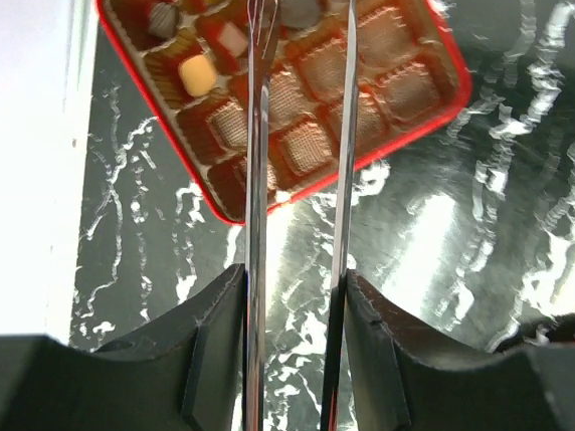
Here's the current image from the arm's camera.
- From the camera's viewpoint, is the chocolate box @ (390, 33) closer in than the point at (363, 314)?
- nope
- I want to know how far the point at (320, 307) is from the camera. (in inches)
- 13.3 inches
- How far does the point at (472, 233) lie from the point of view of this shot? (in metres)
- 0.297 metres
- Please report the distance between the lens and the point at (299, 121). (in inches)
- 11.6 inches
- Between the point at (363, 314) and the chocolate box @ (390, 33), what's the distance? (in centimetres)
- 23.4 centimetres
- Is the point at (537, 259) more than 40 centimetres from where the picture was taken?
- nope
